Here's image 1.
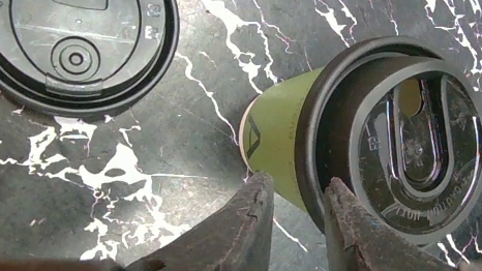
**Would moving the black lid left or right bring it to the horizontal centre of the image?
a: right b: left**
a

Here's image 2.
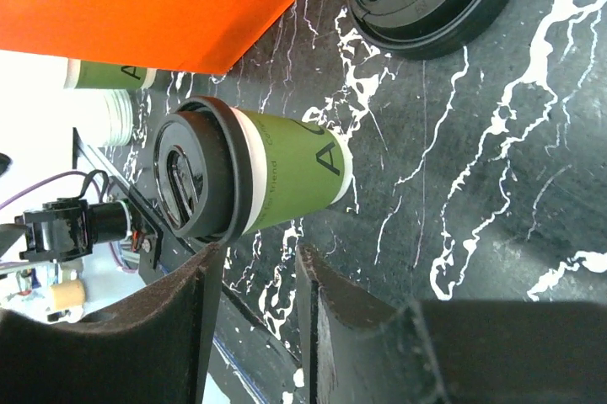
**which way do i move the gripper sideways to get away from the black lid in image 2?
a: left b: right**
a

